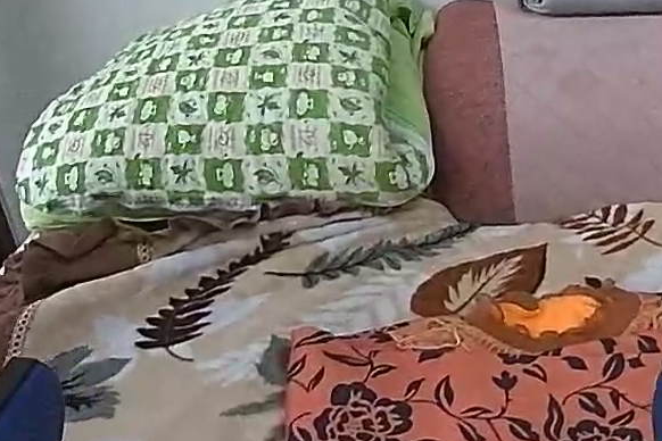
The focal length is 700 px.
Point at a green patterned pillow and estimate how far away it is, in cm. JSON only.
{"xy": [289, 91], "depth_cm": 78.1}
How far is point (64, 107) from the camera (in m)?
0.85
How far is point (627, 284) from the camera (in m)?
0.64
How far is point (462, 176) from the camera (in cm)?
83.7
